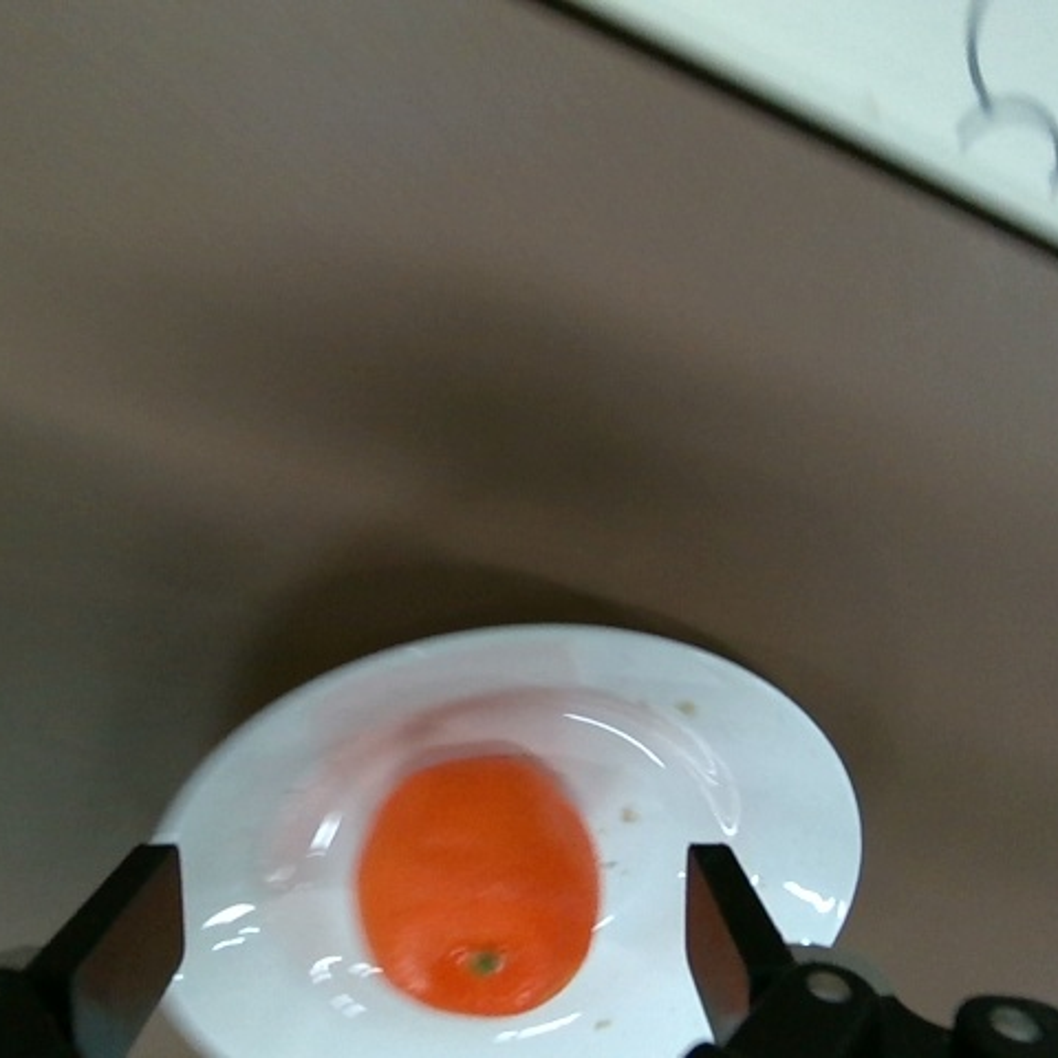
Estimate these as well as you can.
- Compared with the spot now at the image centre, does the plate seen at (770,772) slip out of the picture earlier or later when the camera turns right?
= later
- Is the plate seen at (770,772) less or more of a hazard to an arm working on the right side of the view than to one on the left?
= more
